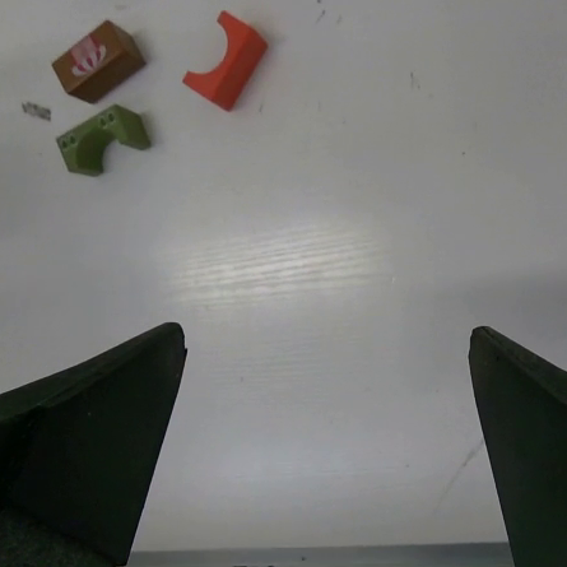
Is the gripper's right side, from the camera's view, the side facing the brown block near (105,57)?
No.
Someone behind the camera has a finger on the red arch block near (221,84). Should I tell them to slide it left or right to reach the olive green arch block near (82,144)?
Left.
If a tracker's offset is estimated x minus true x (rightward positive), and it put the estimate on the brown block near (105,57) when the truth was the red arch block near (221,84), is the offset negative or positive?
Negative.
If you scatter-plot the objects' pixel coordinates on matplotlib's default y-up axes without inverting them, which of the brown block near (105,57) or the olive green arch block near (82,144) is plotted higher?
The olive green arch block.
